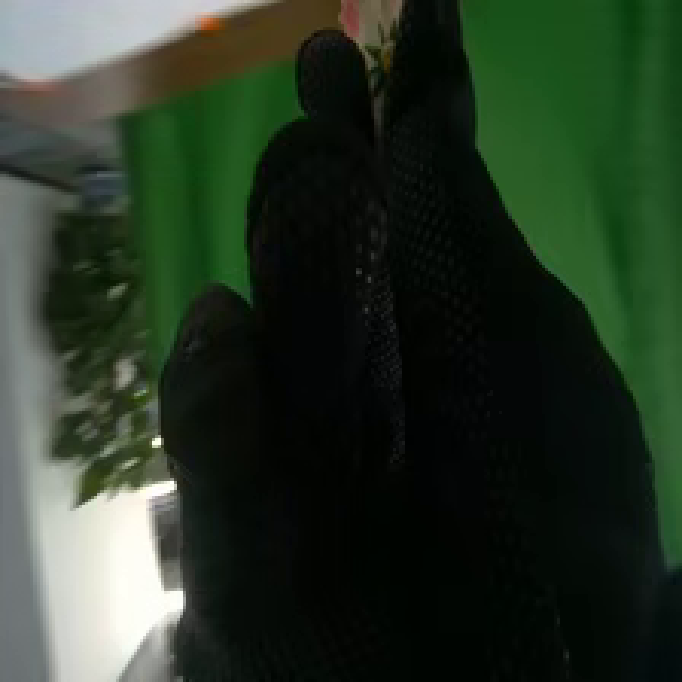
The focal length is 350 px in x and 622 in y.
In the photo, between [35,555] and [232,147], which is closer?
[232,147]

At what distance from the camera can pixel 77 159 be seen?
2281 millimetres

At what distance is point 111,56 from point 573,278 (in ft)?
4.084

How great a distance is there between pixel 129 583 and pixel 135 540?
0.627 ft

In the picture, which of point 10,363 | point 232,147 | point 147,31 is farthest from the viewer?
point 10,363

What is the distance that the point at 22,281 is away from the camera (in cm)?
209.8

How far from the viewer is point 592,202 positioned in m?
1.086

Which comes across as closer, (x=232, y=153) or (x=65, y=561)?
(x=232, y=153)

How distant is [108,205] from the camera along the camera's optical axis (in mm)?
2292

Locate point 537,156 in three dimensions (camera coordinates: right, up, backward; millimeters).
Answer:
(608, 323, -1077)

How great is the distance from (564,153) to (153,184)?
54.82 inches

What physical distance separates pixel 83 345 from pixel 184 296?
1.581 metres

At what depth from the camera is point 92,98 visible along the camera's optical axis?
32.3cm

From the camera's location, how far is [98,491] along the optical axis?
2.418m

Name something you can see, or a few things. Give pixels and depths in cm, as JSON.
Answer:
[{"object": "leafy plant", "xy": [98, 327], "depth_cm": 231.4}]

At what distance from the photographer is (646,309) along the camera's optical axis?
42.88 inches

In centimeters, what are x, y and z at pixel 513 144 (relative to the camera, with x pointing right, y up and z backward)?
(52.7, 34.2, -107.0)

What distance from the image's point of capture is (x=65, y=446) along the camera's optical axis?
231.4cm
